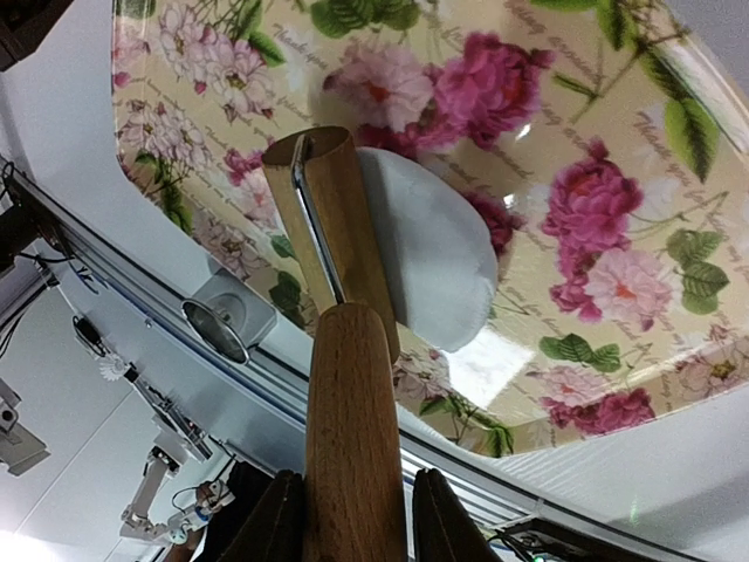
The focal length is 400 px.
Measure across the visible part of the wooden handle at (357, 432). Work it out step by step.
Actual span ≈ 2.4 cm
Edge pixels: (307, 432), (398, 432)
Span in the image = 398 - 307 = 91 px
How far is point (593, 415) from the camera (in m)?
0.165
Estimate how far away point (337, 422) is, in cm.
9.8
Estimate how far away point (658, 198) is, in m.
0.097
